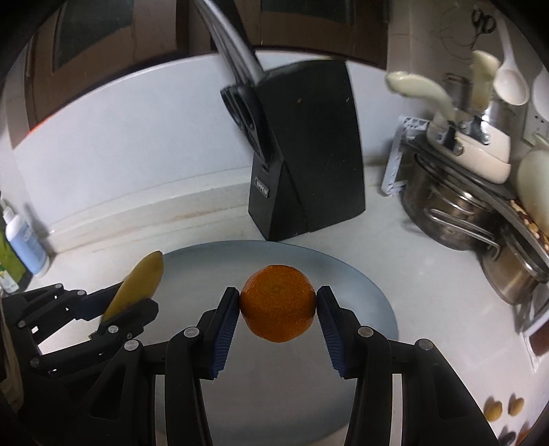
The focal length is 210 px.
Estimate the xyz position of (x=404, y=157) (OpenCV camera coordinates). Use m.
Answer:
(0.232, -0.143, 0.320)

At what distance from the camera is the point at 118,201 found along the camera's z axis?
0.925 ft

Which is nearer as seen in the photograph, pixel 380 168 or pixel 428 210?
pixel 428 210

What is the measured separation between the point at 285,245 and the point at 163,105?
254 millimetres

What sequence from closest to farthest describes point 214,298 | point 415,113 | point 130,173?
point 214,298, point 130,173, point 415,113

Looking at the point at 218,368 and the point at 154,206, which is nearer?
the point at 218,368

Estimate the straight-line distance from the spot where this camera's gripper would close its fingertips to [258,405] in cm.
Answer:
11.0

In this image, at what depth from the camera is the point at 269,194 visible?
10.04 inches

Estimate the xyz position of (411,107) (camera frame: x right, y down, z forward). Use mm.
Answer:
(283, -269, 320)

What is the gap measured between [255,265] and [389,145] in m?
0.366

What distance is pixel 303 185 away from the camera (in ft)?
0.795

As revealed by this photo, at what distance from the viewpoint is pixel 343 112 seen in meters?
0.196

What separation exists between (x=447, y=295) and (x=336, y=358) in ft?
0.832

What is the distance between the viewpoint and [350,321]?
0.273ft

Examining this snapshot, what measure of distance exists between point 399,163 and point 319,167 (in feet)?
0.676

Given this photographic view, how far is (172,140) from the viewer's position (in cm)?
25.8

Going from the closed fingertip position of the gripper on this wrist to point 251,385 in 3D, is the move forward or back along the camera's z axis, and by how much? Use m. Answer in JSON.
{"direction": "forward", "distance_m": 0.022}

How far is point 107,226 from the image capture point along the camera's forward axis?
28.8 centimetres

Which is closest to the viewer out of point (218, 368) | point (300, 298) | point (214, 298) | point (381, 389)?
point (381, 389)

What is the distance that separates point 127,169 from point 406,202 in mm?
488

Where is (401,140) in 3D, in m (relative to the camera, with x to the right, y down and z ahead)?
(0.213, -0.162, 0.292)

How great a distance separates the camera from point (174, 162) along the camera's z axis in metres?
0.283

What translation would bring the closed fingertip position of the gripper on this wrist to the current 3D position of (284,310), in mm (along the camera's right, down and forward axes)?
(3, 3, -23)

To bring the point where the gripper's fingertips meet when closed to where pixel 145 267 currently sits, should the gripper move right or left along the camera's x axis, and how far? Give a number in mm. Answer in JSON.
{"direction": "left", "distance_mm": 103}

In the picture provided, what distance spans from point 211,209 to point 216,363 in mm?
300

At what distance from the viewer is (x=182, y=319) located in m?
0.197

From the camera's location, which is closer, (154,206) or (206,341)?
(206,341)
